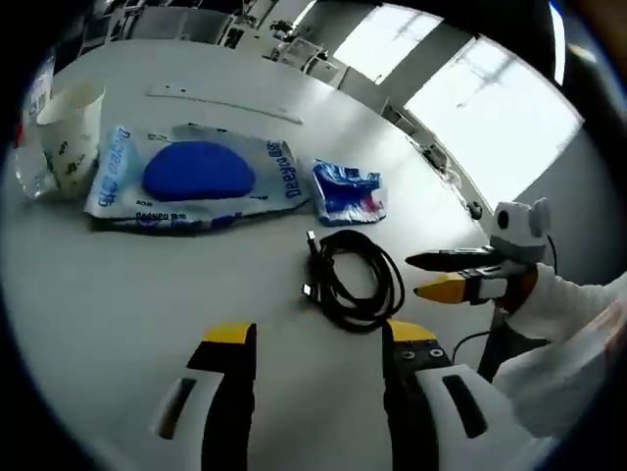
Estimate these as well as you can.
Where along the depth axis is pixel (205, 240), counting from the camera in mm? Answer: 143 millimetres
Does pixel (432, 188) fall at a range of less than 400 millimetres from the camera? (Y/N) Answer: N
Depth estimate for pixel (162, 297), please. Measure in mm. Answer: 102 millimetres
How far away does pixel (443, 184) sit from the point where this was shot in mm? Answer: 958 millimetres
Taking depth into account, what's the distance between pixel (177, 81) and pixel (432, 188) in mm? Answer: 837 millimetres
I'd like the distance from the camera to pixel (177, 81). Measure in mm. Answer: 228 millimetres
